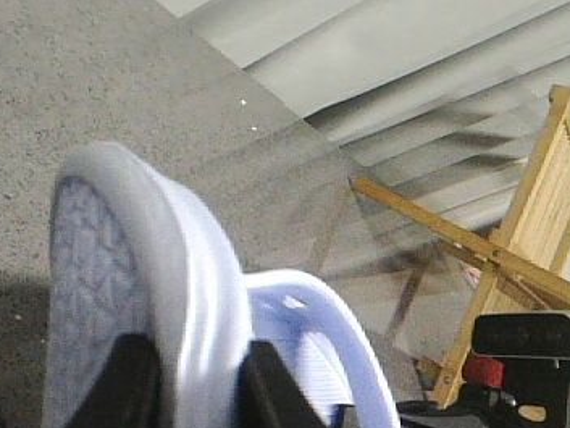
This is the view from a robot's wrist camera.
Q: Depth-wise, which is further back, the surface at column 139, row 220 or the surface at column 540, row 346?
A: the surface at column 540, row 346
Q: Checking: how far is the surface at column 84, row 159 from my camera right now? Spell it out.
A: one hundred forty-one millimetres
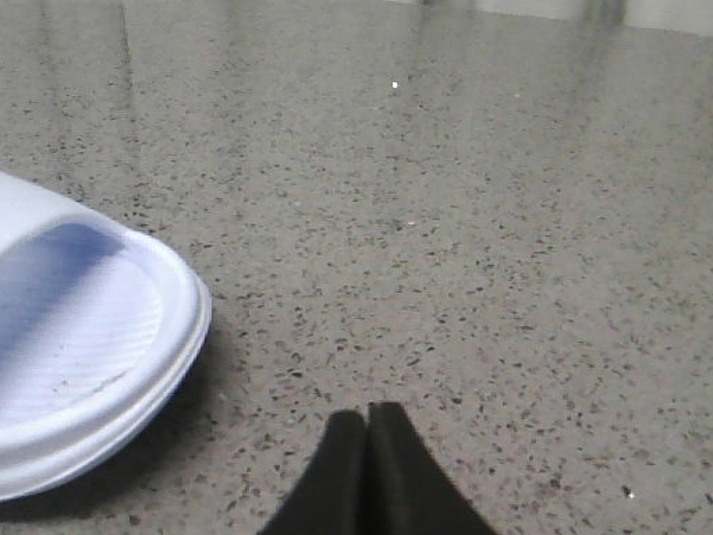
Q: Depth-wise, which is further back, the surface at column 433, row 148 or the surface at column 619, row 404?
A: the surface at column 433, row 148
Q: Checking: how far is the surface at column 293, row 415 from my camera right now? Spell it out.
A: one hundred eighty-six millimetres
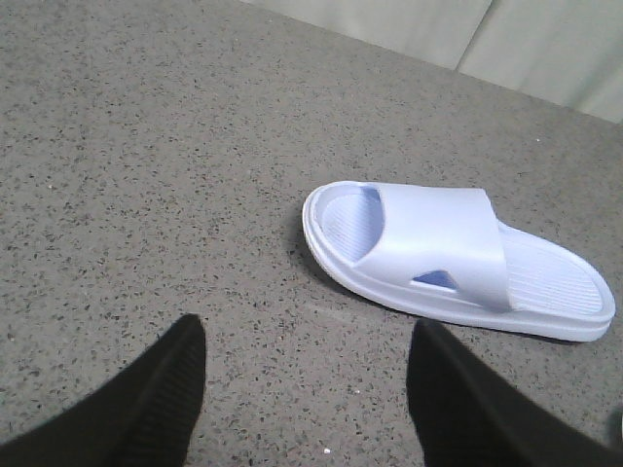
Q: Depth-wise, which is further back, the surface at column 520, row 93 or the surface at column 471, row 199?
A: the surface at column 520, row 93
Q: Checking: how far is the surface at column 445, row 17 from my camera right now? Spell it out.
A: five hundred sixty-three millimetres
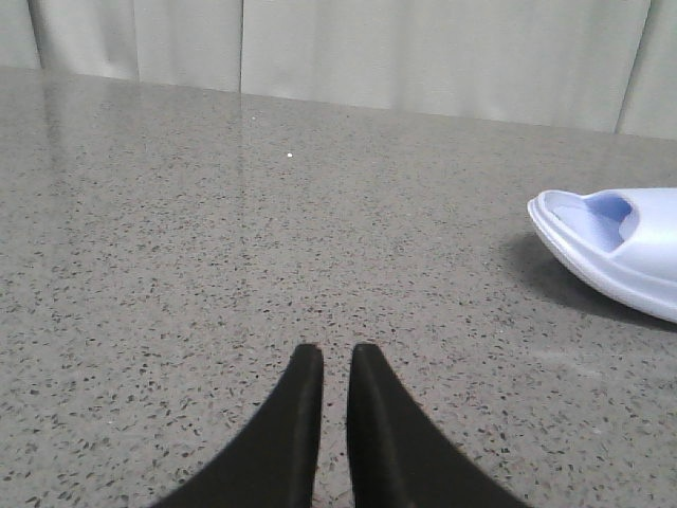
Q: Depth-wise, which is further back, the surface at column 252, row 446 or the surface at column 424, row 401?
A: the surface at column 424, row 401
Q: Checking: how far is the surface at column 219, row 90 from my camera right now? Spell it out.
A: six hundred twenty-seven millimetres
